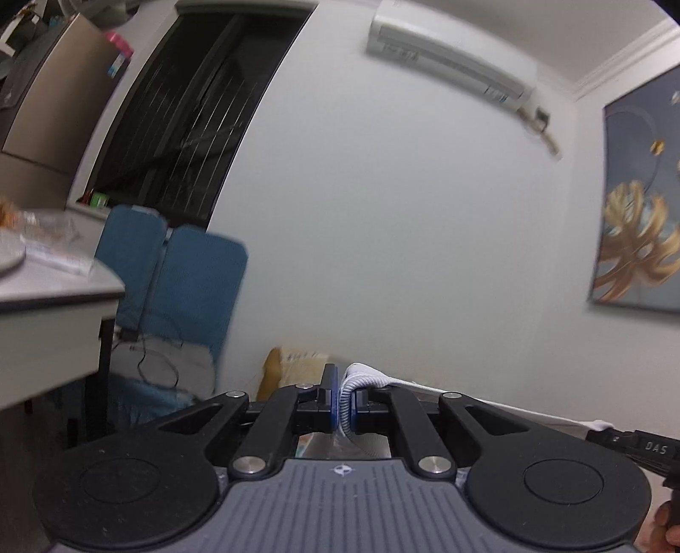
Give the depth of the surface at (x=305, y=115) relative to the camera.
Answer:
47.0 inches
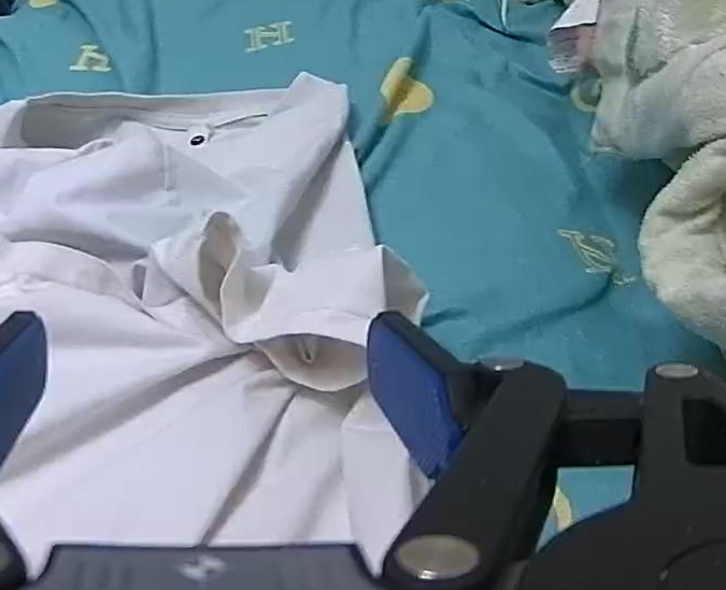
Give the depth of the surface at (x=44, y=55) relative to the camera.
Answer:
27.7 inches
